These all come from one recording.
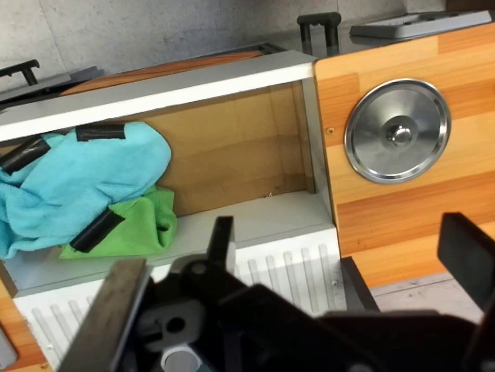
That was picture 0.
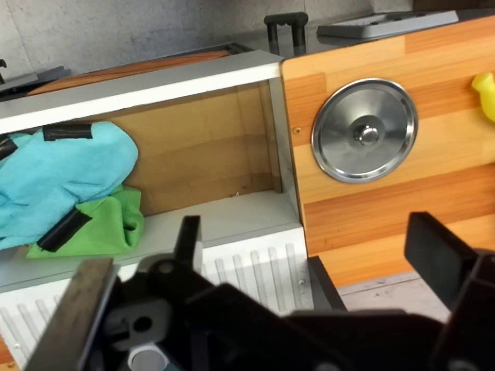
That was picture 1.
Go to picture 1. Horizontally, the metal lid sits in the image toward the right.
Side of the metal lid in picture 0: right.
